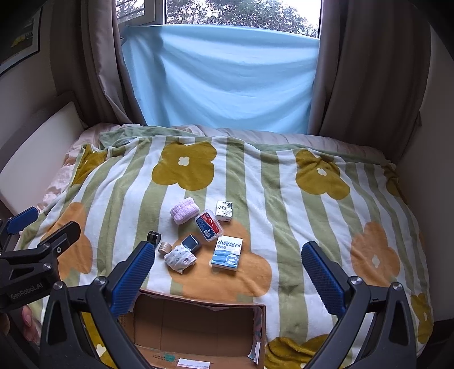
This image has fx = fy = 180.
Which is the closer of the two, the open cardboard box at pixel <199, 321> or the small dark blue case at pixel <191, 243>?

The open cardboard box

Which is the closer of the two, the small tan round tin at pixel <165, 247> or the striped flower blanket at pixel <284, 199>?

The small tan round tin

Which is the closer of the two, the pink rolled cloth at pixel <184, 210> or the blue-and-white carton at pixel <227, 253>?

The blue-and-white carton

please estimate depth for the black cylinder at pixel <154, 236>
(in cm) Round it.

47 centimeters

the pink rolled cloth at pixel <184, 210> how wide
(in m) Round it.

0.06 meters

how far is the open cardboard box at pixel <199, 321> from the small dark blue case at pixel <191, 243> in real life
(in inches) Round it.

8 inches

